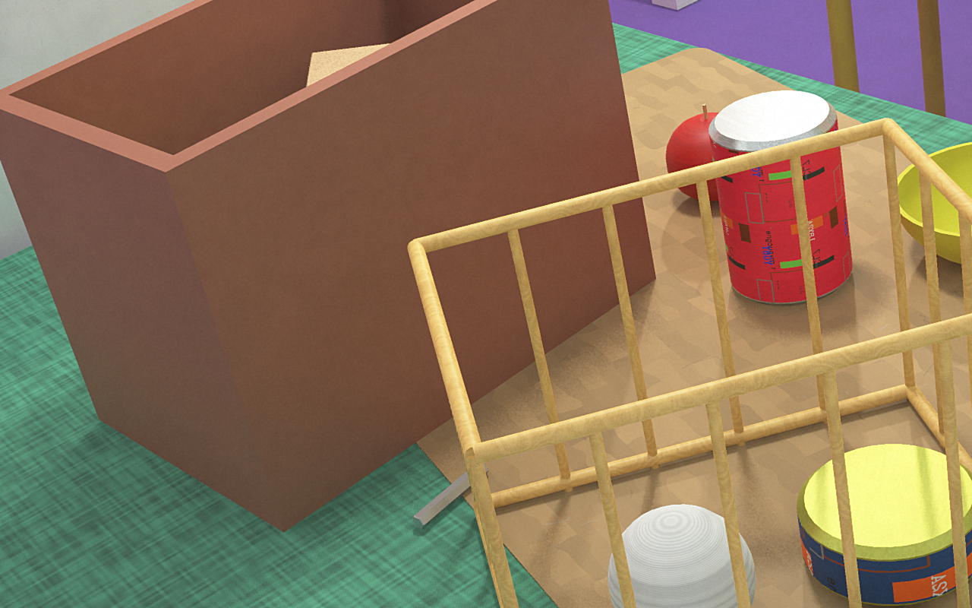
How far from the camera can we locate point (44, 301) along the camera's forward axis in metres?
1.21

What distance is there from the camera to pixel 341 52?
1.04 metres

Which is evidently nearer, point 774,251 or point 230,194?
point 230,194

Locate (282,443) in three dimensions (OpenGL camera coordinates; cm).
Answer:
(-10.8, -7.4, -89.6)

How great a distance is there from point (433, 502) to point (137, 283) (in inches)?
7.72

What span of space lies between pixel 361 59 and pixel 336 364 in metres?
0.16

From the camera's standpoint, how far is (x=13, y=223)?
1309mm

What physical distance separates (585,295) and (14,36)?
516mm

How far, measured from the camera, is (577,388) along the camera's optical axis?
976mm

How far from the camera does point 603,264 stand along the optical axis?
1029 millimetres

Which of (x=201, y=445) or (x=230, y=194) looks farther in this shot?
(x=201, y=445)

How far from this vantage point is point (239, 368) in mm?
864

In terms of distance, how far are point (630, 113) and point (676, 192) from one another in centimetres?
14.5

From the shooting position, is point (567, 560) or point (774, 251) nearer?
point (567, 560)

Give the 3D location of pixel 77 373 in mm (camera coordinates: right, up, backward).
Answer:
(-270, -46, -1112)

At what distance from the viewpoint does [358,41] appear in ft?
3.60

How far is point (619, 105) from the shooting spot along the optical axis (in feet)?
3.29
